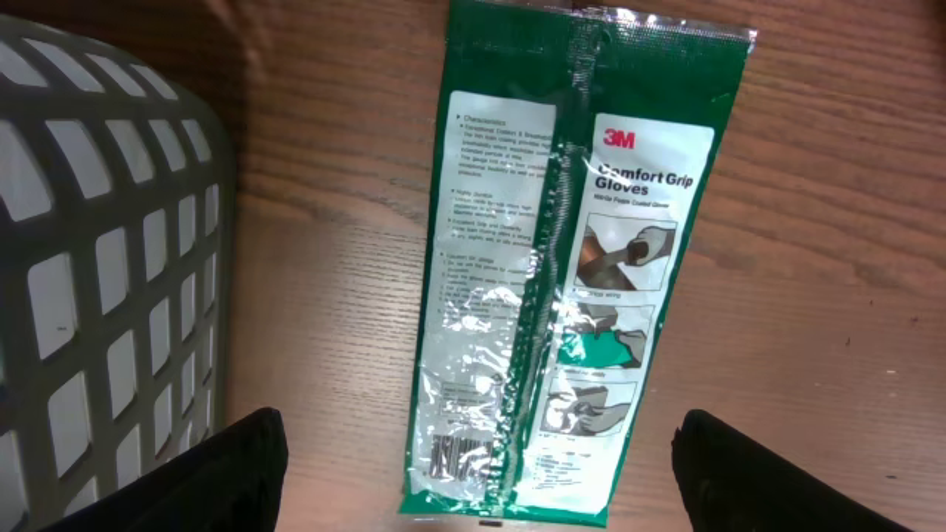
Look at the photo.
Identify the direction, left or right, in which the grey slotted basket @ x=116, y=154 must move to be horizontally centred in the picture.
right
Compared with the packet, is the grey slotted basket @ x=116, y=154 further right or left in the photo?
left
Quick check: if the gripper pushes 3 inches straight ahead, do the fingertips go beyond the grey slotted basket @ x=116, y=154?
yes
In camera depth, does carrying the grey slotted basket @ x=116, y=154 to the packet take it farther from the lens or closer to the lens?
farther
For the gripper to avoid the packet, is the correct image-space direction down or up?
down
